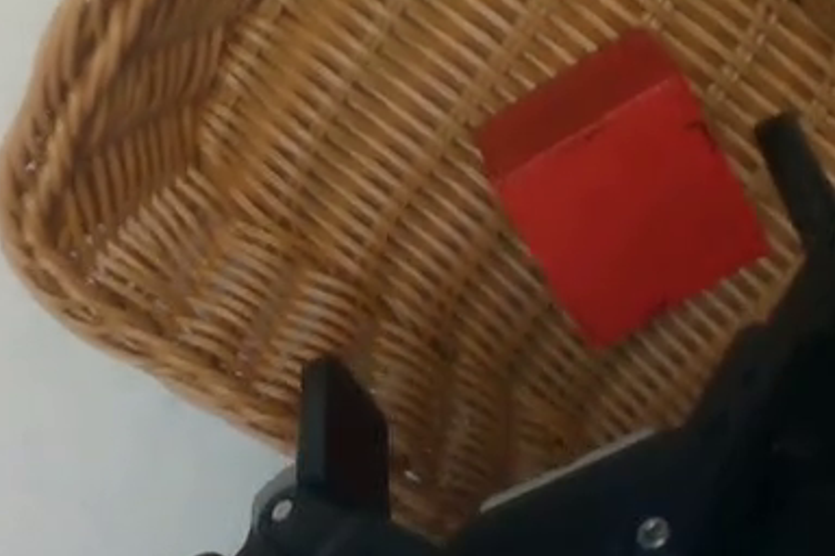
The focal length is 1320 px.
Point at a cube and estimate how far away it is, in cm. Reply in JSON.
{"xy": [625, 185], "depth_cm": 30.4}
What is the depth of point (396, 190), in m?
0.362
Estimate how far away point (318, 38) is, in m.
0.345
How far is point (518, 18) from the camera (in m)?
0.341
